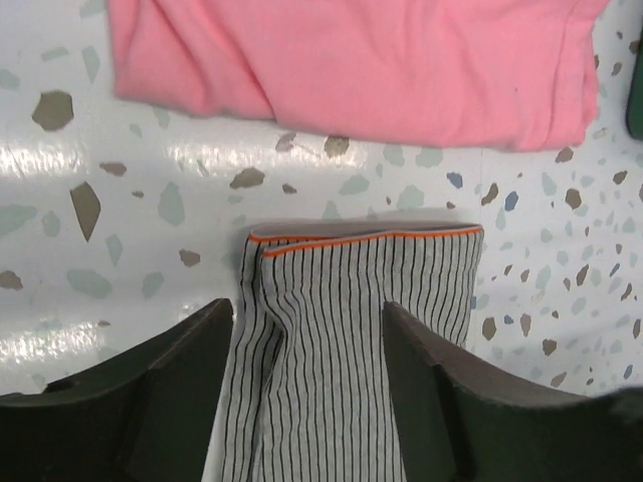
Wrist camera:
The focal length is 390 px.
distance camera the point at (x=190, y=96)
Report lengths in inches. 7.2 inches
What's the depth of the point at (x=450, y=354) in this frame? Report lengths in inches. 3.7 inches
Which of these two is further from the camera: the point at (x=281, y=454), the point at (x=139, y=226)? the point at (x=281, y=454)
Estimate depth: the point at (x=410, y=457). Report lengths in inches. 3.3 inches
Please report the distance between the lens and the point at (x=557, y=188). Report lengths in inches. 12.2 inches
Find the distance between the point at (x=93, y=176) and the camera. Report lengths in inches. 7.2 inches
